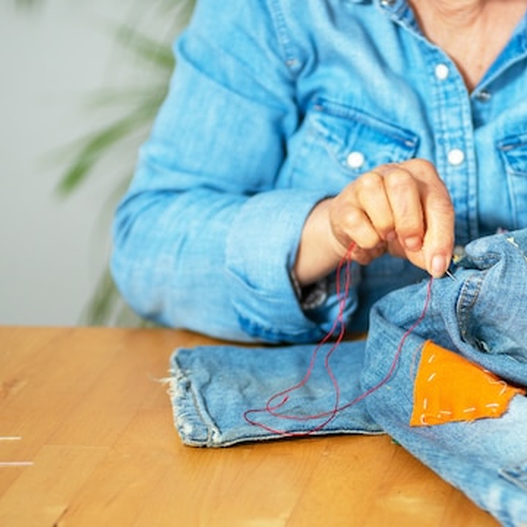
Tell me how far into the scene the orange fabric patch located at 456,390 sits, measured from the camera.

Approximately 4.0 feet

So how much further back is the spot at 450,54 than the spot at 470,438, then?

Approximately 1.1 feet

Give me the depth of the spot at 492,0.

Approximately 5.1 feet

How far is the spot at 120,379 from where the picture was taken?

Approximately 4.5 feet

